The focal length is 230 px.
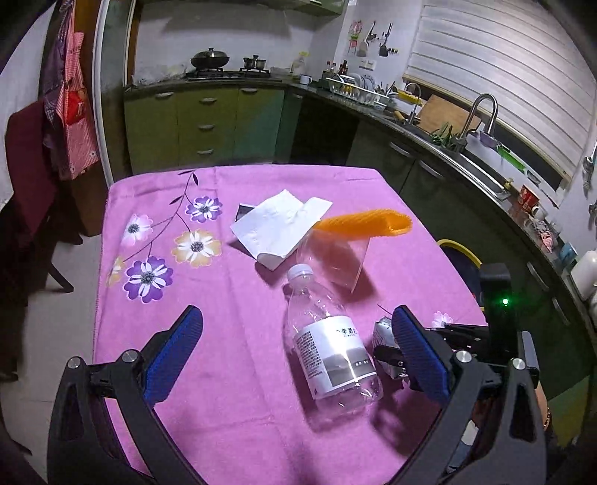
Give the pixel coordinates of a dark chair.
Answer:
(26, 179)

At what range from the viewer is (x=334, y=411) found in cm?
16.2

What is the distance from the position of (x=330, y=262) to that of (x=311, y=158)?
53.22 inches

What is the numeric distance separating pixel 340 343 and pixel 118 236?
1.135 feet

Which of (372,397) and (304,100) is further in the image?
(304,100)

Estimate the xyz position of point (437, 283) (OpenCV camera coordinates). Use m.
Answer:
(0.246, 0.068, 0.343)

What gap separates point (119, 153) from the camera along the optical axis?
43.35 inches

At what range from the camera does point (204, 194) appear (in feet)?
1.25

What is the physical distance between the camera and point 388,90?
4.237 ft

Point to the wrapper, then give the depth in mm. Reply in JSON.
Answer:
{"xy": [384, 328], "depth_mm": 222}

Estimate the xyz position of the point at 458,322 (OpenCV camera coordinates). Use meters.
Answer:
(0.264, 0.126, 0.289)

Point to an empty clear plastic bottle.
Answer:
[330,341]

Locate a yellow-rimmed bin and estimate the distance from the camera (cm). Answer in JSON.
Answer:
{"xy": [463, 257], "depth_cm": 53.6}

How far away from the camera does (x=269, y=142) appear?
6.111 feet

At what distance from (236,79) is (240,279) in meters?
1.67

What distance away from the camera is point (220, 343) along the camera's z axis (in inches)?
8.59

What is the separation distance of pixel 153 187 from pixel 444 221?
38.73 inches

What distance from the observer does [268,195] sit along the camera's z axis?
0.41 metres

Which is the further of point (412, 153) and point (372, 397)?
point (412, 153)

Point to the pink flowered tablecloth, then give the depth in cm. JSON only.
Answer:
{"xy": [231, 392], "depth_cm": 18.4}

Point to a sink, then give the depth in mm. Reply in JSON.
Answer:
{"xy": [477, 172], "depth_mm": 827}

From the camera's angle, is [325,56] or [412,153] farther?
[325,56]

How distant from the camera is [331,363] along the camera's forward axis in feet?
0.58
